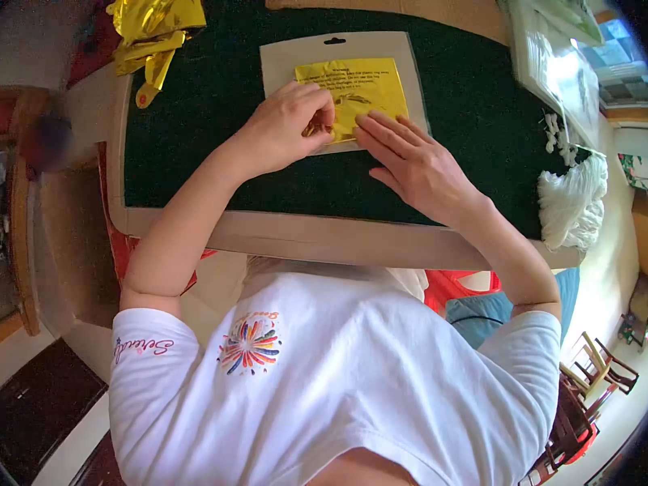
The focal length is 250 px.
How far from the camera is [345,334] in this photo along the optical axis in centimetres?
23.0

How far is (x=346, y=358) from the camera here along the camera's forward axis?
0.211m

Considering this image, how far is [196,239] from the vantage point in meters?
0.237

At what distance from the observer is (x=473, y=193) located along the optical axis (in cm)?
22.2

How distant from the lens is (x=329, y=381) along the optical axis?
18.9 cm

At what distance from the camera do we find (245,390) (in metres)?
0.166

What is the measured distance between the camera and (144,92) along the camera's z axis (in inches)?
9.67

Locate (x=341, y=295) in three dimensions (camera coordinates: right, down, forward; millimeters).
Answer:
(20, 59, 276)

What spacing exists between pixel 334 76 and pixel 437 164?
0.509ft

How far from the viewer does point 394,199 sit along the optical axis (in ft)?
0.927

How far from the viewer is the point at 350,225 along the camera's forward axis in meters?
0.302

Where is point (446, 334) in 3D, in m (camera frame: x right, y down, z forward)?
(0.135, 0.100, 0.235)

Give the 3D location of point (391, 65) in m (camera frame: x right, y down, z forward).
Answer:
(0.087, -0.215, 0.238)

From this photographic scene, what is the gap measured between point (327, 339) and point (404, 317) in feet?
0.290
